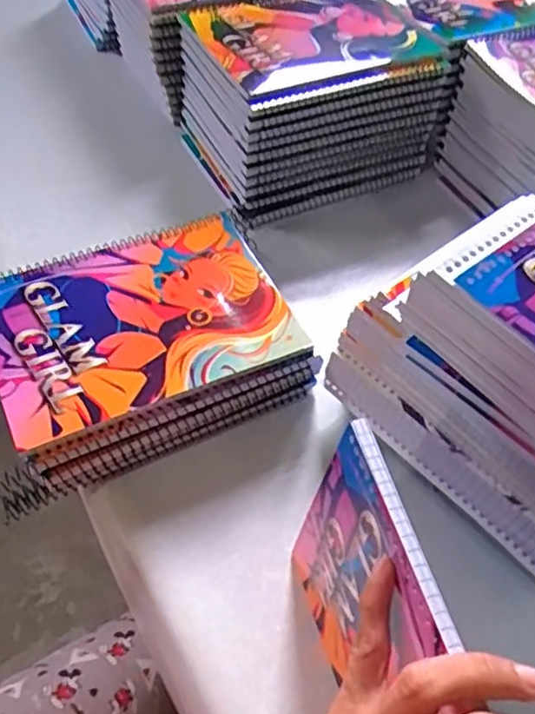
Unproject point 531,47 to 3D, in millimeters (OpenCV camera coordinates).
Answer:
(237, -278, 575)

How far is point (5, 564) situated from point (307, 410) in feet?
3.13

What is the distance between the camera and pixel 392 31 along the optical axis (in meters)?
0.59

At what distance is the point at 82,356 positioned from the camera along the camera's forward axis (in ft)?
1.38

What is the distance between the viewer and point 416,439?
409 mm

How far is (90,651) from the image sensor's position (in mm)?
539

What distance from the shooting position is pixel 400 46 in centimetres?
57.1

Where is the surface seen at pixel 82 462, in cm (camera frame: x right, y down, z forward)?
(-11.3, 6.5, 39.8)

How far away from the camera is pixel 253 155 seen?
1.784 ft

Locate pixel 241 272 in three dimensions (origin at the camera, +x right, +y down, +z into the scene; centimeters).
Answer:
(-1.9, -6.2, 47.7)

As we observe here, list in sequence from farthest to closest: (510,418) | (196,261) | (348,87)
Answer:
(348,87) > (196,261) > (510,418)

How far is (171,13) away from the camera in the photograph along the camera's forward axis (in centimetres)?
58.1

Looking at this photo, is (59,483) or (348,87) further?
(348,87)

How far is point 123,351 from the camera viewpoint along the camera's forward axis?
426 millimetres

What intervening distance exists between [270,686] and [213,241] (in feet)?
1.01

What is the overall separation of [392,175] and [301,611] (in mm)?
423

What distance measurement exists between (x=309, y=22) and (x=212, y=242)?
246 millimetres

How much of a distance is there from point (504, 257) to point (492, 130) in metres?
0.31

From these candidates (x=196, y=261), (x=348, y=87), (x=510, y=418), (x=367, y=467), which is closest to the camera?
(x=367, y=467)

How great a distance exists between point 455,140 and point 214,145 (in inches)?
9.16

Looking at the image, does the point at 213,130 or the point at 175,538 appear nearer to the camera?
the point at 175,538

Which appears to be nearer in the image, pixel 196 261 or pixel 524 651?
pixel 524 651

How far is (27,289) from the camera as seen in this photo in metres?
0.45
